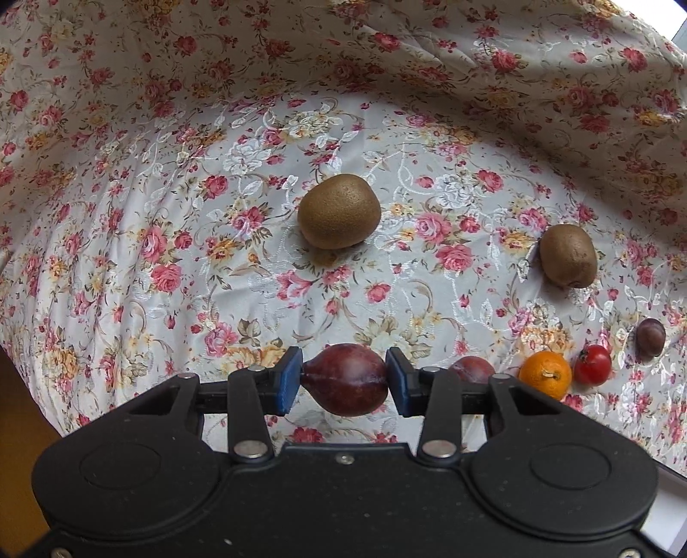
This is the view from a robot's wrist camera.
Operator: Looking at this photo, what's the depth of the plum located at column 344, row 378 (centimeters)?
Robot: about 12.5 centimeters
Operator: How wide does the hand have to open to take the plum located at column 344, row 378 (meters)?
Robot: about 0.033 meters
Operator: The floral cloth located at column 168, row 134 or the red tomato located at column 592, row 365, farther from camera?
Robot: the floral cloth
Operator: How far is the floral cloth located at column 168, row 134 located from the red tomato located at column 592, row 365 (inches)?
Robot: about 18.1 inches
